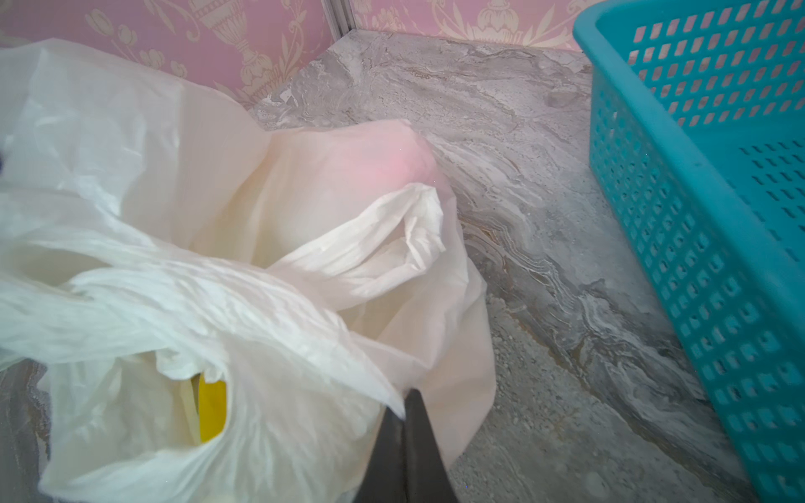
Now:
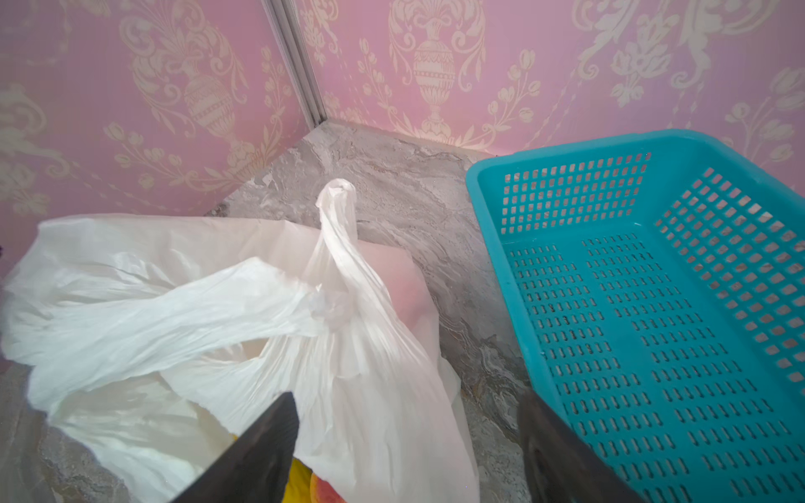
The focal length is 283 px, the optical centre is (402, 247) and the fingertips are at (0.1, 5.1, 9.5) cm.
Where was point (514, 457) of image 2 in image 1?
[651, 464]
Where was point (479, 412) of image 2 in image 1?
[585, 389]
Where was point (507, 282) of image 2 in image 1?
[694, 163]
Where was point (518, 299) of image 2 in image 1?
[727, 191]
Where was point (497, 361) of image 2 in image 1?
[608, 317]
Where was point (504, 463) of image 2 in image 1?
[634, 472]
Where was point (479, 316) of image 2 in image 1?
[574, 252]
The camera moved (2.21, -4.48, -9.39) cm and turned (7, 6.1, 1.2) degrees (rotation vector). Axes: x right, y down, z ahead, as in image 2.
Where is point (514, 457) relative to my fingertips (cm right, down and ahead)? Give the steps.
Same point in image 1: (651, 464)
Lens distortion: small
With the camera's turn undone = (651, 464) rotated by (-7, -6.1, -1.2) degrees = (628, 496)
Disparity in x = 628 − 514 = 114 px
Pixels from centre = 628 − 402 = 226 px
Depth = (focal length × move right − pixels from centre × move ahead) ÷ disparity = (283 × 2.21 − 226 × (-9.39)) ÷ 114 = (625.43 − (-2122.14)) ÷ 114 = 2747.57 ÷ 114 = 24.1 cm
Right of the camera ≈ 9.5 cm
Down from the camera ≈ 16.8 cm
From the fingertips = (right, down, depth) − fingertips = (9.5, 16.8, 24.1) − (0.1, 5.1, 9.5) = (9.4, 11.7, 14.6) cm
Between the fingers? no
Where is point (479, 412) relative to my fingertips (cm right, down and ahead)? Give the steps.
Same point in image 1: (585, 389)
Lens distortion: small
With the camera's turn undone = (585, 389) rotated by (-7, -6.1, -1.2) degrees = (559, 421)
Disparity in x = 559 − 479 = 80 px
Pixels from centre = 559 − 402 = 157 px
Depth = (focal length × move right − pixels from centre × move ahead) ÷ disparity = (283 × 2.21 − 157 × (-9.39)) ÷ 80 = (625.43 − (-1474.23)) ÷ 80 = 2099.66 ÷ 80 = 26.2 cm
Right of the camera ≈ 7.2 cm
Down from the camera ≈ 14.3 cm
From the fingertips = (right, down, depth) − fingertips = (7.2, 14.3, 26.2) − (0.1, 5.1, 9.5) = (7.1, 9.2, 16.7) cm
Between the fingers? no
